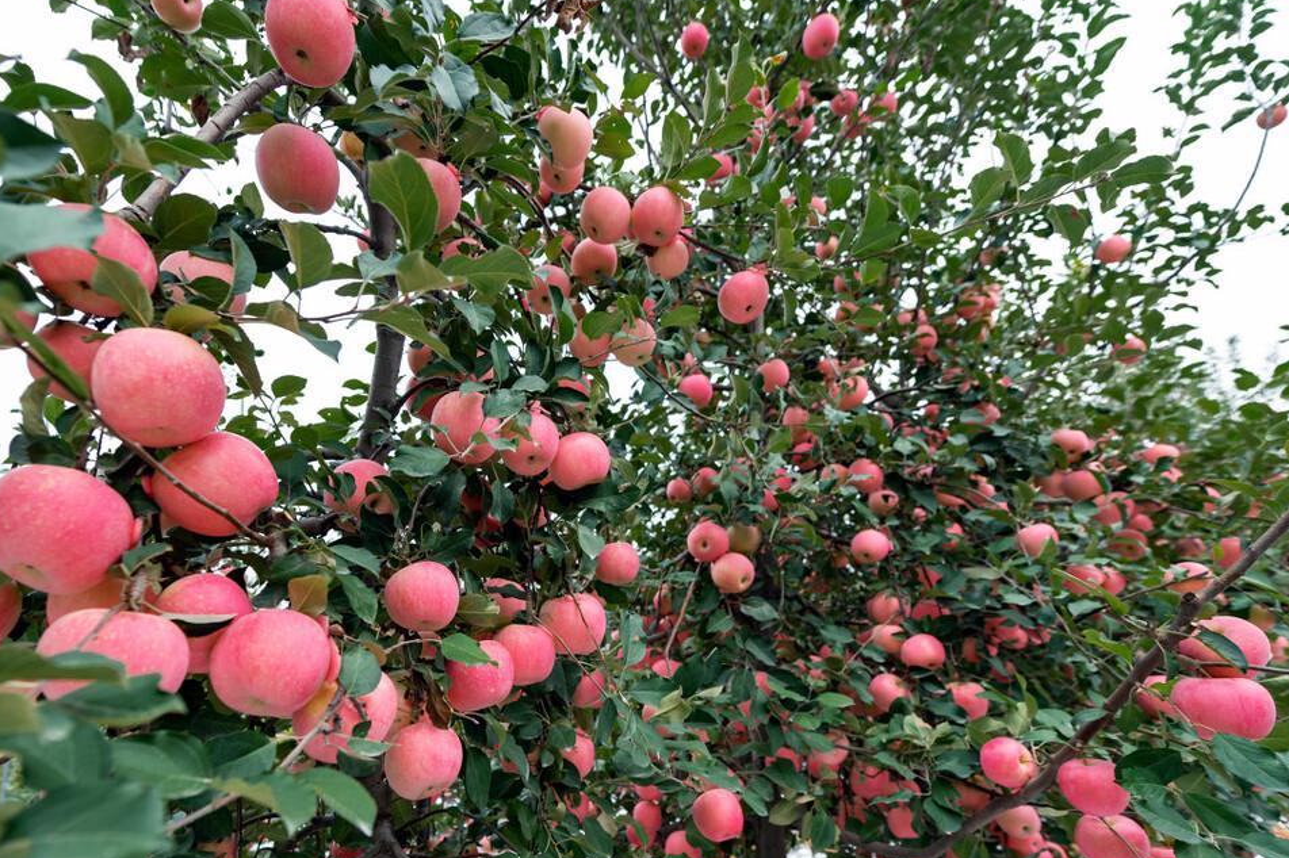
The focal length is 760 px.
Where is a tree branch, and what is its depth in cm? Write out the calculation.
Location: (210, 136)
Endpoints: (134, 214), (275, 69)
Apparent span = sqrt((275 - 134)**2 + (214 - 69)**2) = 202 px
Physical span ~ 13.7 cm
Depth = focal length * physical span / apparent span = 760 * 13.7 / 202 = 51.5 cm
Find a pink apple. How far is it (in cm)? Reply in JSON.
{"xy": [54, 527], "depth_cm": 36.4}
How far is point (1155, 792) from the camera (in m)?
0.56
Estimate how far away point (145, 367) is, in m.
0.38
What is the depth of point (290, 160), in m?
0.57
